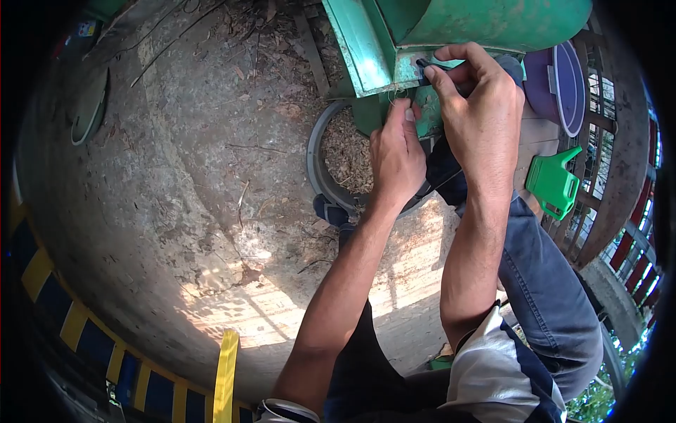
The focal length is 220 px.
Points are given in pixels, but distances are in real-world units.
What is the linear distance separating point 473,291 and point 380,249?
13.7cm

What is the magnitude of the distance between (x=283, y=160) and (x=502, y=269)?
901mm

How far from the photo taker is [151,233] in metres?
0.960

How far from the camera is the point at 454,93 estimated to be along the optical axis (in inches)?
5.87

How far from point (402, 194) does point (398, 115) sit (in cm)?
9.7

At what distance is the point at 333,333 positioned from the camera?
0.280 m

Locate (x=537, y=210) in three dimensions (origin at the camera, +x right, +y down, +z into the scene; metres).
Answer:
(1.107, -0.040, 0.843)

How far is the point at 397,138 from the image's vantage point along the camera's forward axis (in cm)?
23.4

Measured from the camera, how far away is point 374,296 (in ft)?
5.029

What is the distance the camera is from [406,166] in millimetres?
242

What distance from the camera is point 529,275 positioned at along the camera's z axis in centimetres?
20.2

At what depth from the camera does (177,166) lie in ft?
2.712

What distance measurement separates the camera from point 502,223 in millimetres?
160

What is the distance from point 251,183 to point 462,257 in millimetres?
946

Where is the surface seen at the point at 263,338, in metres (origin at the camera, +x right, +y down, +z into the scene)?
(-0.709, 1.110, 1.666)

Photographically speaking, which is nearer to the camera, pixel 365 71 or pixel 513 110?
pixel 513 110

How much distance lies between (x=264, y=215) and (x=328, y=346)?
875mm

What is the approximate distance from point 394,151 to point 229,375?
1.846 m

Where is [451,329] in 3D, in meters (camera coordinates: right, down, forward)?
(0.179, 0.182, 0.284)
